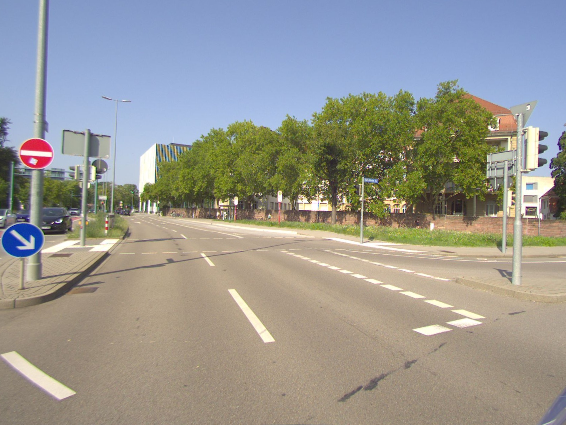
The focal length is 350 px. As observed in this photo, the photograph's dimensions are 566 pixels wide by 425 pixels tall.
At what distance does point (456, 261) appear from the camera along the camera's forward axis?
12.3 metres

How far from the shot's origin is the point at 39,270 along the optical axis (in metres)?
7.98

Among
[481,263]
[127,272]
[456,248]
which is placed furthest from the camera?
[456,248]

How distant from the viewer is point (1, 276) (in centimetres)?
746

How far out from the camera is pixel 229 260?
34.7 ft

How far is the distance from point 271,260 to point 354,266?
8.28 feet

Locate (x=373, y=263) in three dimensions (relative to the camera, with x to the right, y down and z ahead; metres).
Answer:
(2.69, 1.45, 10.35)

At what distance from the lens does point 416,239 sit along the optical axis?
2005cm

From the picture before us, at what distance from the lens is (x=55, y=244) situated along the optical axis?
14.9 metres

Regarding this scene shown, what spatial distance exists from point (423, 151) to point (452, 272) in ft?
119

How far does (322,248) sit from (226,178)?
46363mm

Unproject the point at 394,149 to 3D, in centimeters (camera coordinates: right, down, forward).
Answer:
(1755, -946, 5417)

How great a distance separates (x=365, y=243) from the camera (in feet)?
59.7

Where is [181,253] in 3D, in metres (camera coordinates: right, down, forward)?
(-3.45, 1.35, 12.16)

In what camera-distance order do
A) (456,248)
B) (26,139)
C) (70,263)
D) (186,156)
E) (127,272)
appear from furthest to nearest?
(186,156) → (456,248) → (70,263) → (127,272) → (26,139)

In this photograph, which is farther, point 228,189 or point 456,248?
point 228,189

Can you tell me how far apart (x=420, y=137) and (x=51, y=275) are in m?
57.0

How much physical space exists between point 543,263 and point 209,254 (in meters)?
12.5

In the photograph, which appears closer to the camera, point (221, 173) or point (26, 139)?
point (26, 139)

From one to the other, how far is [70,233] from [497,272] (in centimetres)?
1806

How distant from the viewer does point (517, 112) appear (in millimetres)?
7351

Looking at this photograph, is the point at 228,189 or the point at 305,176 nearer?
the point at 305,176

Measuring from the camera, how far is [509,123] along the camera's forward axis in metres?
53.0
